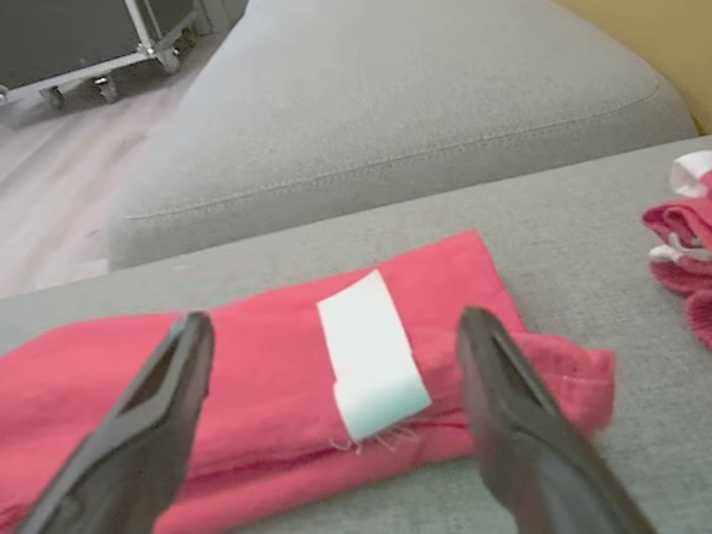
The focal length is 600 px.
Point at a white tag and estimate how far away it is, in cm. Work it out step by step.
Position in the image: (377, 390)
Endpoints: (333, 368), (407, 340)
Size in the image = √((407 − 333)² + (368 − 340)²) = 79 px
Actual size ≈ 2.5 cm
Depth = focal length × actual size / size in the image = 600 × 2.5 / 79 = 19.0 cm
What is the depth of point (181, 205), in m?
0.549
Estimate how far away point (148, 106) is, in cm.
232.5
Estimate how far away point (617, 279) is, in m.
0.241
